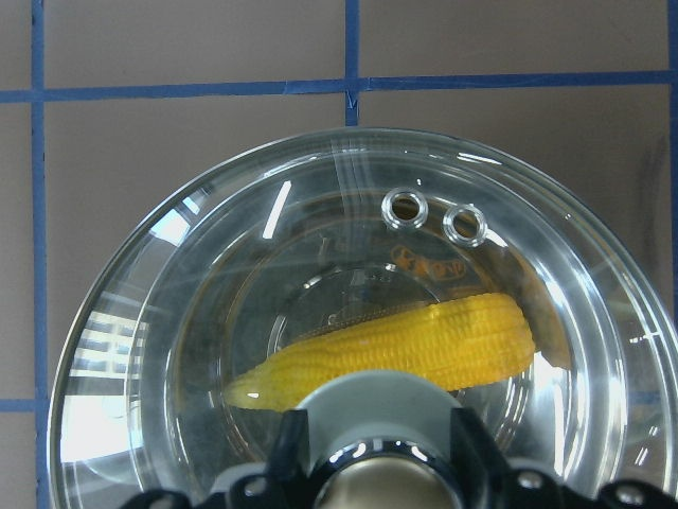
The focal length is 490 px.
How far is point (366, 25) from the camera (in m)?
0.365
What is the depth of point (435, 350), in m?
0.268
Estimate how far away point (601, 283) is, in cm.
20.7
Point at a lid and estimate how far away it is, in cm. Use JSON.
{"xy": [314, 232], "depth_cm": 25.8}
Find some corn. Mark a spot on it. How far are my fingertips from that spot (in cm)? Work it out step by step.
Where the fingertips would meet: at (378, 435), depth: about 16.0 cm
Corn: at (467, 341), depth: about 26.7 cm
Ahead = object depth - fingertip depth = 26.7 - 16.0 = 10.7 cm
Right of the fingertips: about 5.6 cm
Down from the fingertips: about -1.0 cm
Straight-line distance = sqrt(ahead^2 + right^2 + down^2) = sqrt(10.7^2 + 5.6^2 + (-1.0)^2) = 12.1 cm
